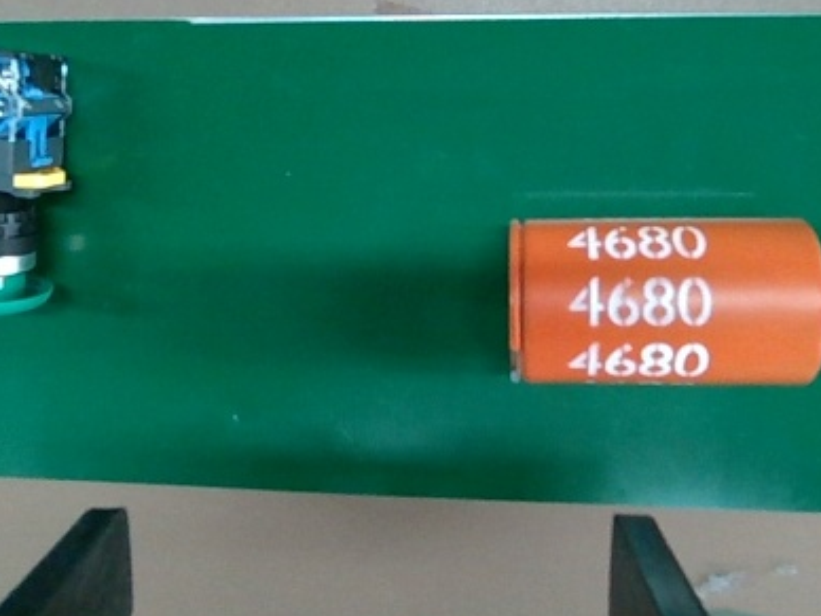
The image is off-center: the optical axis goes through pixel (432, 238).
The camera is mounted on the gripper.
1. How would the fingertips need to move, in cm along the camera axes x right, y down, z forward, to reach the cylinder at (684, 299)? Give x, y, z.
(7.2, -4.5, 3.6)
